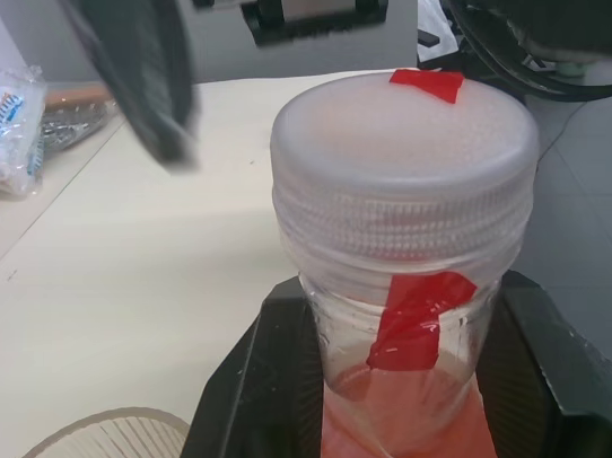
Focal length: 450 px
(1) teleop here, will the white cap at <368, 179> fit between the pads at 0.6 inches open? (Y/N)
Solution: N.
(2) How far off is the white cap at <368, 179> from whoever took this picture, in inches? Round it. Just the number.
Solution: 2
